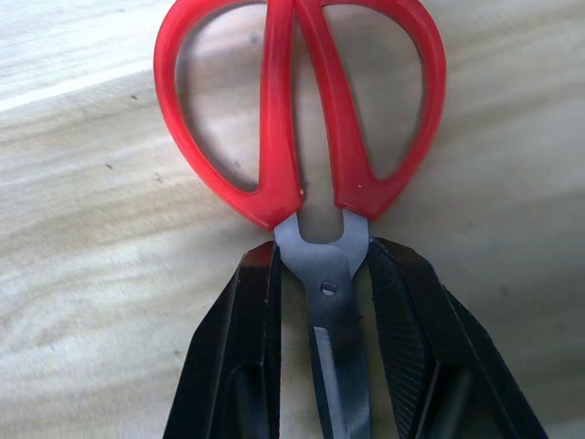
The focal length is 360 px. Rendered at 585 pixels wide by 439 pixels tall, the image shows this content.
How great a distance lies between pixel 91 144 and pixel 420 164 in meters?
0.098

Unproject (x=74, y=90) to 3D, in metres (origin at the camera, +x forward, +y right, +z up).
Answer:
(0.112, -0.068, 0.042)

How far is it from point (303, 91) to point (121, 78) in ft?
0.189

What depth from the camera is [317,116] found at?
10.6 cm

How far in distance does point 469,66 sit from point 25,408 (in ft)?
0.519

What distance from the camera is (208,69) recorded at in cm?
11.1

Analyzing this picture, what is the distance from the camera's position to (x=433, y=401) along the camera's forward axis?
61 millimetres

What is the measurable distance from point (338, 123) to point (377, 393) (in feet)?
0.238

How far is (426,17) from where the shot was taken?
0.349 ft

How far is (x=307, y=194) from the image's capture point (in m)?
0.103

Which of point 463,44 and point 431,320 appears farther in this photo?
point 463,44

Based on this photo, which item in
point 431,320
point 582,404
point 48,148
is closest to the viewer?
point 431,320

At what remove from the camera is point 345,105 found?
0.334 ft

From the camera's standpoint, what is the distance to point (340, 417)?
88 mm

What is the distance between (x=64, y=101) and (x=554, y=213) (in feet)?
0.490

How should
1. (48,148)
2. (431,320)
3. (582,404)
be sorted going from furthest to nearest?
(48,148) > (582,404) > (431,320)

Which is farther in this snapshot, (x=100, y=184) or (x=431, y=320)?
(x=100, y=184)

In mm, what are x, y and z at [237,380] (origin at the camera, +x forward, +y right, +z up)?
(60, -9, -26)

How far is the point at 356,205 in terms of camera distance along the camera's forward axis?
0.098 metres

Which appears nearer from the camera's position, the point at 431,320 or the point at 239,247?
the point at 431,320

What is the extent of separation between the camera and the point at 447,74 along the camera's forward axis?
4.18 inches

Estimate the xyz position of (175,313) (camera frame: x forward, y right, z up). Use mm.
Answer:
(99, -32, -25)

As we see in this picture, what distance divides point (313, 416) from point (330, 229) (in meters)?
0.050
